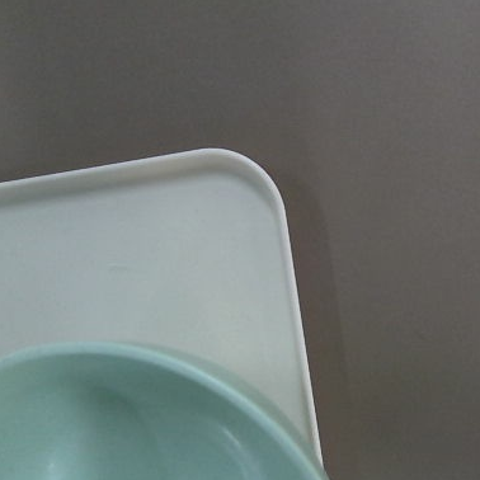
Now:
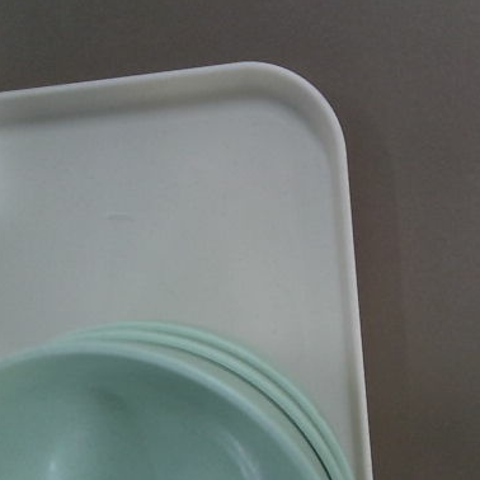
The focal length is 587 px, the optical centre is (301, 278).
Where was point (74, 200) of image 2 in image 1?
[81, 256]
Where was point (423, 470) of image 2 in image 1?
[363, 454]
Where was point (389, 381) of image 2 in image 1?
[332, 385]
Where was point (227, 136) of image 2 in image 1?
[196, 203]
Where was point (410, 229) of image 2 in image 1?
[340, 266]
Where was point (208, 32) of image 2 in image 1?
[177, 125]
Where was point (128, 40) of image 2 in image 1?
[117, 133]
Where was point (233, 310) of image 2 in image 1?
[207, 336]
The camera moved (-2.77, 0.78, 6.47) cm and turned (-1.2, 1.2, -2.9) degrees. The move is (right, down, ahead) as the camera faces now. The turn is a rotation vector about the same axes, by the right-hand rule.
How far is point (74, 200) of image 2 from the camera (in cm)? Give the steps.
Match in image 1: (81, 256)
Lens distortion: small
Without the rotation = (81, 256) rotated by (1.2, -1.2, 2.9) degrees = (68, 232)
Parallax in y = 232 − 200 = 32 px
Pixels from centre = 232 − 278 = -46 px
Depth = (focal length × move down − pixels from centre × move ahead) / parallax = (587 × 0.78 − (-46) × 6.47) / 32 = (457.86 − (-297.62)) / 32 = 755.48 / 32 = 23.6 cm
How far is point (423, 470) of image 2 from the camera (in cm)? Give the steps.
Match in image 1: (363, 454)
Lens distortion: small
Without the rotation = (363, 454) rotated by (1.2, -1.2, 2.9) degrees = (342, 443)
Parallax in x = 342 − 423 = -81 px
Pixels from centre = 342 − 301 = 41 px
Depth = (focal length × move right − pixels from centre × move ahead) / parallax = (587 × (-2.77) − 41 × 6.47) / (-81) = (-1625.99 − 265.27) / (-81) = -1891.26 / (-81) = 23.3 cm
